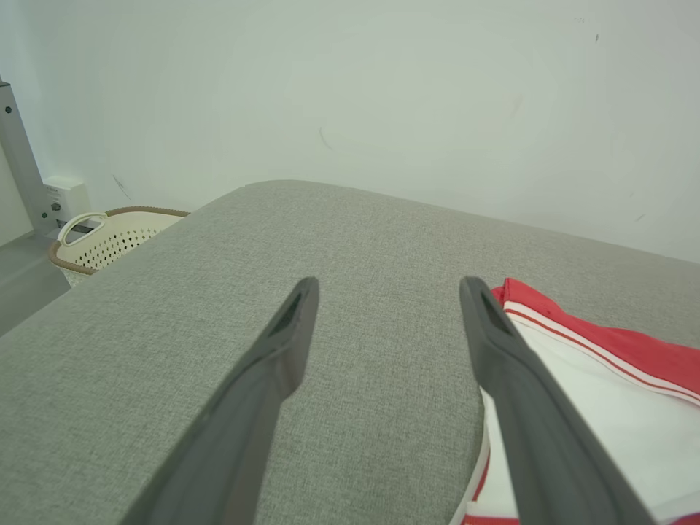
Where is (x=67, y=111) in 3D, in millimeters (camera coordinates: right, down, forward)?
(-563, -302, 725)

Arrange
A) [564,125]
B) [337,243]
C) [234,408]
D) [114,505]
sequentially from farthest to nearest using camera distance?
[564,125], [337,243], [114,505], [234,408]

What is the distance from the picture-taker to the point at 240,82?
0.607m

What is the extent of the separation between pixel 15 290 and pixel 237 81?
1.943ft

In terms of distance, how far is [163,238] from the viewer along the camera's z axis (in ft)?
1.148

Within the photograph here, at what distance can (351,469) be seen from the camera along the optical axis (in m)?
0.176

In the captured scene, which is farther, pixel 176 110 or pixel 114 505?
pixel 176 110

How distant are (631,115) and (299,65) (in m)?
0.513

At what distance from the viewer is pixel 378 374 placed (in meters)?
0.216

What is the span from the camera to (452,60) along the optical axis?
1.657 ft

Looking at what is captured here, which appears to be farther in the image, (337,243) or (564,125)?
(564,125)

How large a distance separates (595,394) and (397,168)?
48.1 cm

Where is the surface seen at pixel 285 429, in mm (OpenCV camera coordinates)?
(-34, 88, 191)

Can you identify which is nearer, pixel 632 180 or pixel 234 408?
pixel 234 408

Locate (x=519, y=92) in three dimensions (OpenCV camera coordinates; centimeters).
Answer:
(25.2, -25.4, 50.0)

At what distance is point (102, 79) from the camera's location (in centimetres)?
67.3

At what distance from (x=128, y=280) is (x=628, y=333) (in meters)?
0.374

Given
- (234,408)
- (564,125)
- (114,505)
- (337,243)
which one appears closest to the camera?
(234,408)

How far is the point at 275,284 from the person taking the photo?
284 millimetres

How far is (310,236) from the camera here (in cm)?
34.7

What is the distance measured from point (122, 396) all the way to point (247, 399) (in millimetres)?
177

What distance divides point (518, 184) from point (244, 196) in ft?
1.388

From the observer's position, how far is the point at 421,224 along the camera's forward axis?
38.4 cm
